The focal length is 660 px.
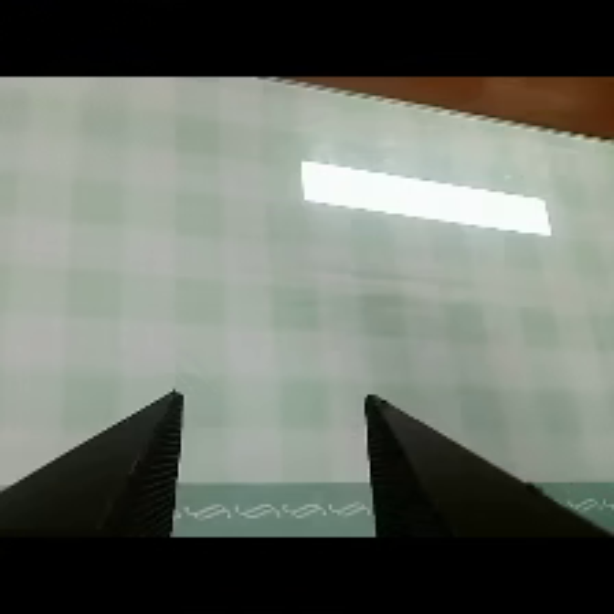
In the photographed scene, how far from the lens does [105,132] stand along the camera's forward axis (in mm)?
535

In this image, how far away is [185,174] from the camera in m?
0.543

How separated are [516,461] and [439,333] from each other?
0.393 feet

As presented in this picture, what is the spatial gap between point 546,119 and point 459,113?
111 millimetres

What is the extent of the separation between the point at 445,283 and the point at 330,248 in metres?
0.109

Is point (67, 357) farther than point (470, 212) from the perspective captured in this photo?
No

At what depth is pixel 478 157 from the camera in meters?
0.653

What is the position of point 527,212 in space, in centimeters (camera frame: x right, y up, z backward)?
(23.6, 10.3, -64.3)

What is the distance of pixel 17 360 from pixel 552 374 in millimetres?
432

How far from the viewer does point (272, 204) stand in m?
0.557

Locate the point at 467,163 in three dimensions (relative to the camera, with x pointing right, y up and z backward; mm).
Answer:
(177, 152, -645)

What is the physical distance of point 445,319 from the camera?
1.844 feet

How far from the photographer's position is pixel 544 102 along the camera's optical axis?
71.3 centimetres

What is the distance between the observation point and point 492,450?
1.721ft

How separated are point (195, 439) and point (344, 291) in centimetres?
17.5

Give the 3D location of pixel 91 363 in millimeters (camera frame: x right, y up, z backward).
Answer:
(-135, -32, -458)

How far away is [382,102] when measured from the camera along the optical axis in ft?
2.111

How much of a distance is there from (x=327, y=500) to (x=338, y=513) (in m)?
0.012

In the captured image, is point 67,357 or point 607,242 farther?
point 607,242

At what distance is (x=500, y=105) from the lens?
694mm
